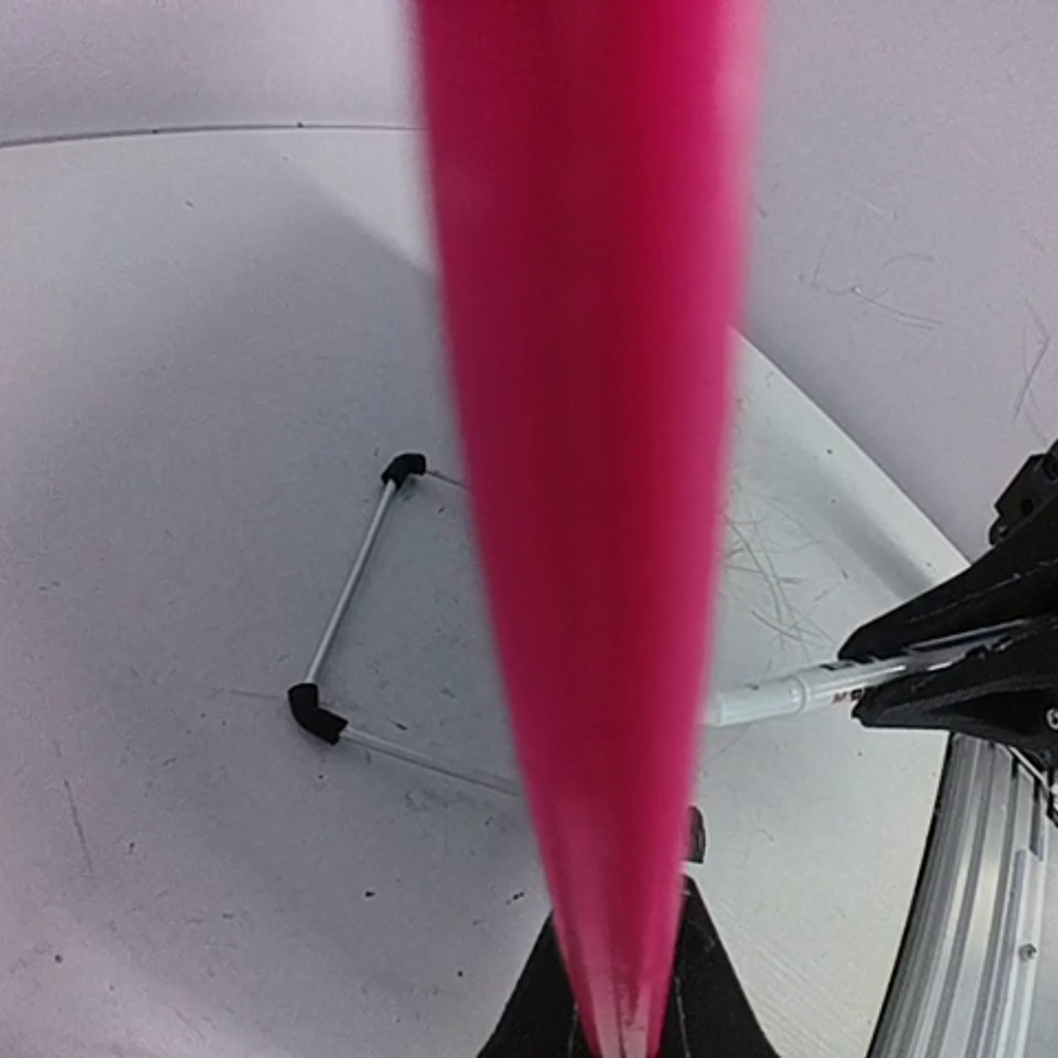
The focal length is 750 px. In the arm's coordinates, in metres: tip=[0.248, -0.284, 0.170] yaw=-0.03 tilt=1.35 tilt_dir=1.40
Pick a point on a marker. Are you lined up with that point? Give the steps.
Marker: at (774, 699)
Spot straight below the gripper: (350, 1026)
Gap right in the image ≈ 0.041 m
Gap up in the image ≈ 0.055 m
Image right, in the arm's axes = (cos(yaw), sin(yaw)) = (cos(-0.03), sin(-0.03)) = (1.000, -0.030)
Image up, in the arm's axes = (-sin(yaw), cos(yaw)) = (0.030, 1.000)
Move = gap right · image right + gap up · image up = 0.041 · (1.000, -0.030) + 0.055 · (0.030, 1.000) = (0.043, 0.054) m
Target = tip + move = (0.248, -0.284) + (0.043, 0.054) = (0.291, -0.230) m
Length of the move = √(0.043² + 0.054²) = 0.069 m
Lined up (within 0.02 m)? 0.069 ≥ 0.02, so no
